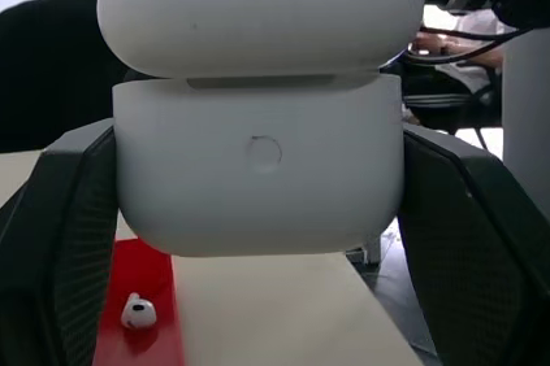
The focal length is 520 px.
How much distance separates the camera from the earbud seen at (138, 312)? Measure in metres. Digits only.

0.271

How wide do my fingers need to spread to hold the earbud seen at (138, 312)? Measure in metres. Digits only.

0.018

